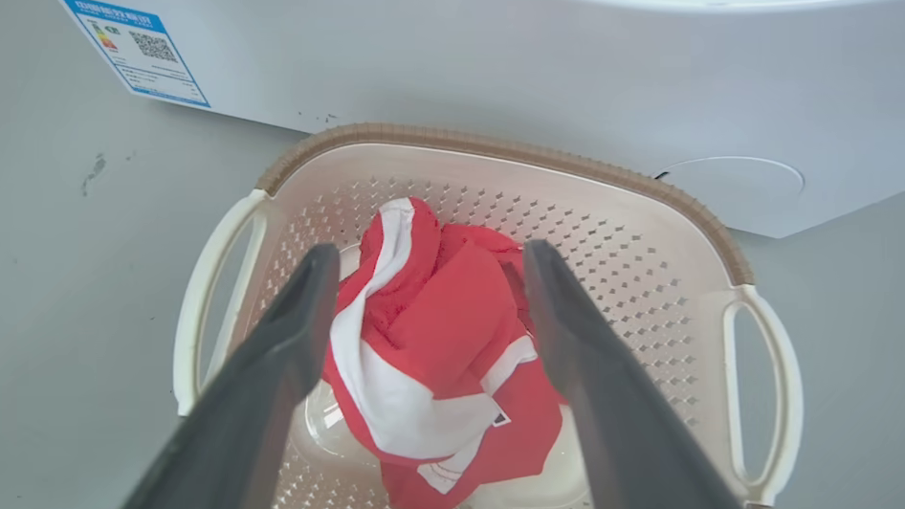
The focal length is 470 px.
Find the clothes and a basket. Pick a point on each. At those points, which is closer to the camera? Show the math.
Clothes: pixel (436, 364), depth ≈ 24.8 cm
Basket: pixel (695, 231), depth ≈ 29.8 cm
Comparison: 24.8 < 29.8
Closer to the camera: clothes
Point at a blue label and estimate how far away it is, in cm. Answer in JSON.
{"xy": [135, 48], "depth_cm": 34.3}
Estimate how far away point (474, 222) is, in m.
0.365
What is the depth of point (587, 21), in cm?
24.2
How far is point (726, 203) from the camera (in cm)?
38.9
